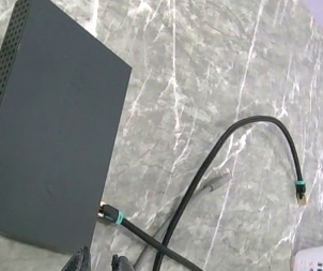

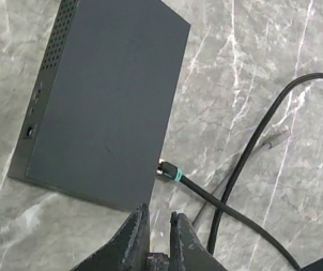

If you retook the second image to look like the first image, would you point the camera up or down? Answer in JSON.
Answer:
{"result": "up"}
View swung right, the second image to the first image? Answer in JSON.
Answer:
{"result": "yes"}
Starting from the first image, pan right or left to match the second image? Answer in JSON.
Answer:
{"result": "left"}
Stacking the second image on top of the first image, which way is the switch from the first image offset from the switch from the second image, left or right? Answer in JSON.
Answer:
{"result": "left"}
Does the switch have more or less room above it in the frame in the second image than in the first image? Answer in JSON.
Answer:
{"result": "less"}
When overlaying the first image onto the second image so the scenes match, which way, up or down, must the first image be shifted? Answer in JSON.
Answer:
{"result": "up"}
